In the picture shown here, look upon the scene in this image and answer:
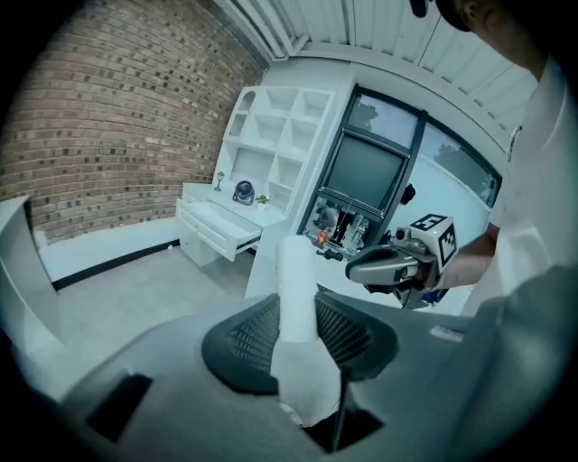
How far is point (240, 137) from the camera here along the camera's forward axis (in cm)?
113.4

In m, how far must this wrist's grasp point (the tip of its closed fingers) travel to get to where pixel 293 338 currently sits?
0.040

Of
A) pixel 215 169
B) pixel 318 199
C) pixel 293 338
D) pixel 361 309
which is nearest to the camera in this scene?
pixel 361 309

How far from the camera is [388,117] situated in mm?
1172

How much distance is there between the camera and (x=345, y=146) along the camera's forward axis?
142.8 centimetres

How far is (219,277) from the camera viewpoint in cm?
123.5

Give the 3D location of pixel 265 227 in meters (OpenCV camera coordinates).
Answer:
(-0.173, -0.009, 0.855)

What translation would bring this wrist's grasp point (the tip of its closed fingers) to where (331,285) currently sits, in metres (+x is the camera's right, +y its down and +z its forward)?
(0.445, 0.594, 1.354)

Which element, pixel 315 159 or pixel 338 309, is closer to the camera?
pixel 338 309

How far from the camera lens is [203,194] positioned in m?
0.999

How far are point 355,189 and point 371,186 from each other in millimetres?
200

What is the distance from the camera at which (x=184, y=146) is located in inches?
38.36

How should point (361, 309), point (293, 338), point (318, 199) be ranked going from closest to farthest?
point (361, 309) → point (293, 338) → point (318, 199)

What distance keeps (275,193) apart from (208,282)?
3.701 ft

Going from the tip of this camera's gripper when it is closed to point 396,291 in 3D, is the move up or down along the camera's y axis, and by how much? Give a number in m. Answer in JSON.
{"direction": "down", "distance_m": 0.053}

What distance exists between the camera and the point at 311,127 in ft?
3.320

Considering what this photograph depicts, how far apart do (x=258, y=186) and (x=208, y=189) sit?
562 mm

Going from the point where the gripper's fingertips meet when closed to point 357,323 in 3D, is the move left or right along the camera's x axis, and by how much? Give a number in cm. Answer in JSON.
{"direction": "right", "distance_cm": 2.6}

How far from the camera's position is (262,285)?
3.626 feet

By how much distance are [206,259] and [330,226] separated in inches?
59.39

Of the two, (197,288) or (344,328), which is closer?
(344,328)

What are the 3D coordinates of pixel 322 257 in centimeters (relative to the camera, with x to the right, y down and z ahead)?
(35.8, 33.4, 155.8)

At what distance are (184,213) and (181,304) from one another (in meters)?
0.724

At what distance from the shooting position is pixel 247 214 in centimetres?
92.7

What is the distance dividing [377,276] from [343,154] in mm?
1691

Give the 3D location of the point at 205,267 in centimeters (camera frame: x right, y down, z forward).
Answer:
(-90.4, 40.0, 125.2)

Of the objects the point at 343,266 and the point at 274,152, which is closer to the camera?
the point at 274,152
